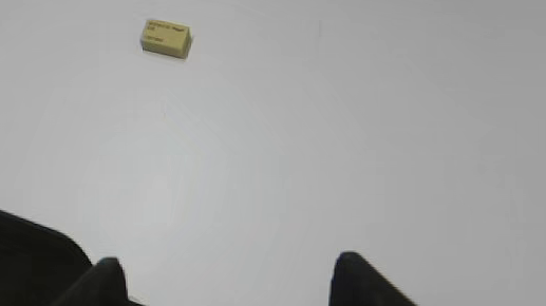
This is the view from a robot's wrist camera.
Operator: Give your best guess for how wide the eraser is.
Robot: 2.3 cm
Operator: longest dimension the eraser
Robot: 3.4 cm
